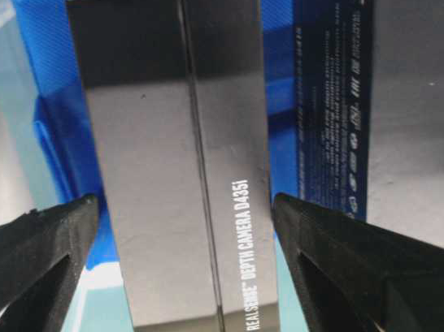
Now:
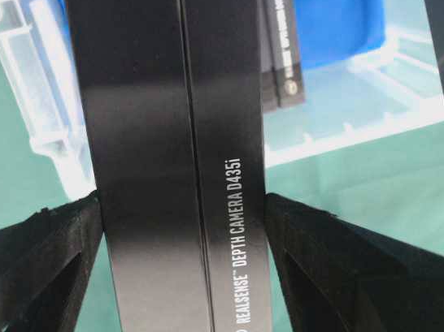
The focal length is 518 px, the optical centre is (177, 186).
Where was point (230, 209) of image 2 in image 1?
moved
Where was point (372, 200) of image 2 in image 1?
out of view
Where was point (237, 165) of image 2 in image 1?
moved
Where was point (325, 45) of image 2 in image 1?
out of view
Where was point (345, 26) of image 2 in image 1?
out of view
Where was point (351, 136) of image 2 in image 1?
out of view
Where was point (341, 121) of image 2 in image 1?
out of view
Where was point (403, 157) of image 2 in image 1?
out of view
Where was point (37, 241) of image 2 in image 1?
on the gripper
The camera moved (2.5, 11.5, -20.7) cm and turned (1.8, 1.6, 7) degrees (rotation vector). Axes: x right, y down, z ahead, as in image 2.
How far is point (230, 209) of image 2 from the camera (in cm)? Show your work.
Match in image 1: it moved, so can't triangulate
Estimated depth ≈ 16.3 cm
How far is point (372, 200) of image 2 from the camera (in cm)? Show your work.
Match in image 1: out of view, so can't triangulate
Estimated depth ≈ 57.9 cm
